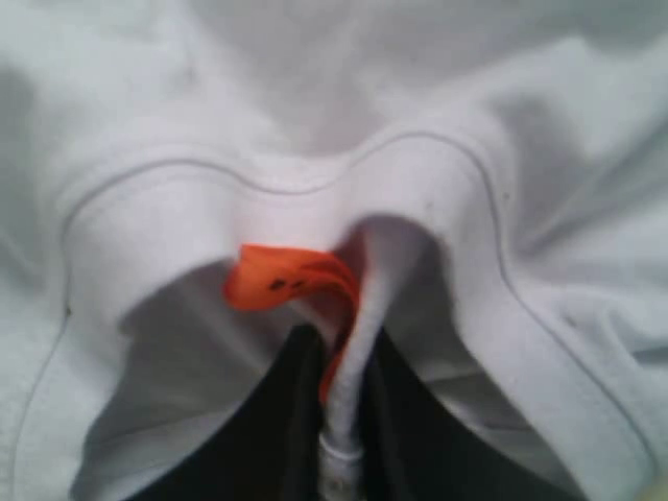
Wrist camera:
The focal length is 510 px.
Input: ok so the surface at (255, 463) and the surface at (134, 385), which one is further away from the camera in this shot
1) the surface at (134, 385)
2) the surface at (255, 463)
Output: 1
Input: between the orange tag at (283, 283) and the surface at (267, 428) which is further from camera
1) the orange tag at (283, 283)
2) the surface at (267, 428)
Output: 1
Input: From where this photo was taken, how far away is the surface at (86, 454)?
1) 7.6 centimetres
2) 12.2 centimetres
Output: 2
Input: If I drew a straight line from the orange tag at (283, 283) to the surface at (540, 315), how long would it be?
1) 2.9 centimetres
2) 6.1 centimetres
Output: 2
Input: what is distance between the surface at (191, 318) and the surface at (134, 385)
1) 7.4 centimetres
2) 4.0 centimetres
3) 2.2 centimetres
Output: 3
